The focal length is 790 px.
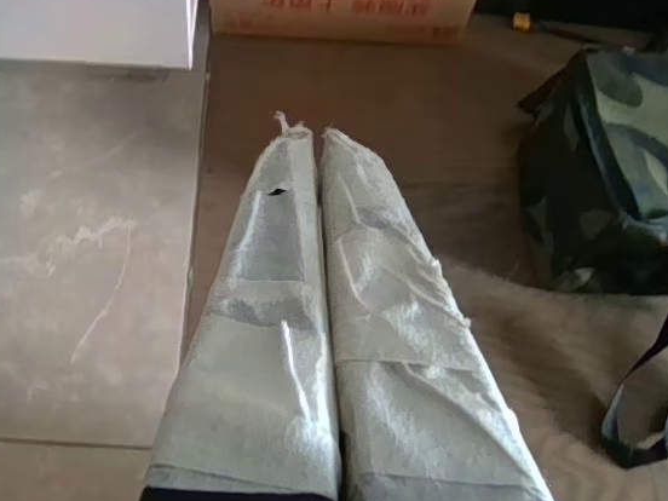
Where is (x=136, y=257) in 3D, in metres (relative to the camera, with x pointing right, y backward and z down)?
(-0.201, -0.779, 0.007)

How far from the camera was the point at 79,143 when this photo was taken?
2.731 ft

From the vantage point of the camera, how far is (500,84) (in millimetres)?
945

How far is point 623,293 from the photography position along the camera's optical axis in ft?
2.634

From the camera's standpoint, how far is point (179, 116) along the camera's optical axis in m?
0.864

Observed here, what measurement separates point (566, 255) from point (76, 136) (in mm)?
528

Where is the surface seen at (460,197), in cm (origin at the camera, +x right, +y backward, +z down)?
(13.8, -86.3, -5.8)

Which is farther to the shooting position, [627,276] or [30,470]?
[627,276]

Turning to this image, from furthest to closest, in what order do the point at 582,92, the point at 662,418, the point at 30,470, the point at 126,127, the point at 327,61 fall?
the point at 327,61 → the point at 126,127 → the point at 662,418 → the point at 582,92 → the point at 30,470

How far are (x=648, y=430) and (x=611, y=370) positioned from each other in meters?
0.061

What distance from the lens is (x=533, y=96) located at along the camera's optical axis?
86.9 centimetres

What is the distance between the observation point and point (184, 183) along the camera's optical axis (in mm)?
827

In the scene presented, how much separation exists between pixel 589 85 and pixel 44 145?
562 mm

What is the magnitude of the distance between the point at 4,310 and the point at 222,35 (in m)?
0.417

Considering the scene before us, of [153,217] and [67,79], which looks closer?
[153,217]

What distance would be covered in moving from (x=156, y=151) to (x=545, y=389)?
0.468m

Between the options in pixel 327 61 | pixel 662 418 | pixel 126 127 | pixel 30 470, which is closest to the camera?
pixel 30 470

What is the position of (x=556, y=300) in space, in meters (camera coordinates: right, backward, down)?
(0.225, -0.822, 0.050)

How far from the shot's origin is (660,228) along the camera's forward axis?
26.63 inches

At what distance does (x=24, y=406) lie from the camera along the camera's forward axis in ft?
2.270

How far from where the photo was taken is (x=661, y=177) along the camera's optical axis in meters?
0.704

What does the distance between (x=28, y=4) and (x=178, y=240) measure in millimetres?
275
